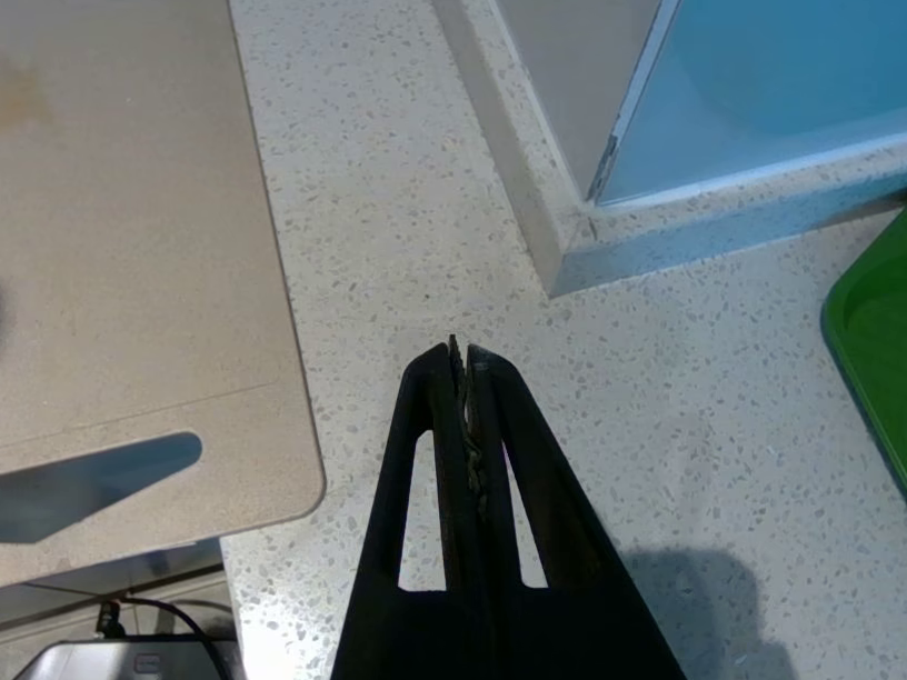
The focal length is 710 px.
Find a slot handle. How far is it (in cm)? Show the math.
Location: (25, 498)
Opposite edges: (24, 469), (40, 540)
Size in pixels = sqrt((40 - 24)^2 + (540 - 469)^2) = 73 px
Real size: about 3.3 cm
Depth = focal length * real size / size in pixels = 710 * 3.3 / 73 = 32.1 cm
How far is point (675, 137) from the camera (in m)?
0.26
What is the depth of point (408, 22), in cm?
39.1
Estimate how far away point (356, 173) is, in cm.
36.0
